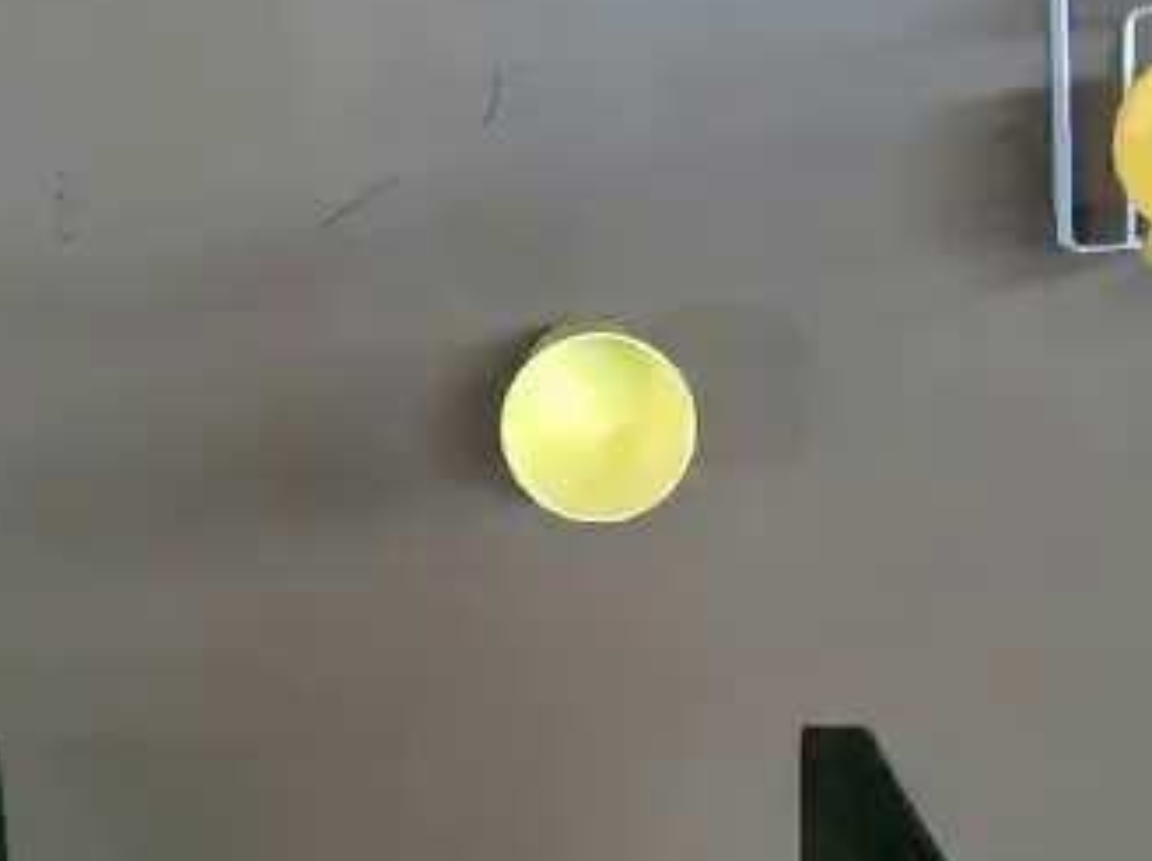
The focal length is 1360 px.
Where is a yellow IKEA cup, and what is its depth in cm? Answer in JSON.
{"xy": [597, 414], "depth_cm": 54.0}
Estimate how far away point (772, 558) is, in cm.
62.4
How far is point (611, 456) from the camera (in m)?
0.538
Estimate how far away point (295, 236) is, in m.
0.604
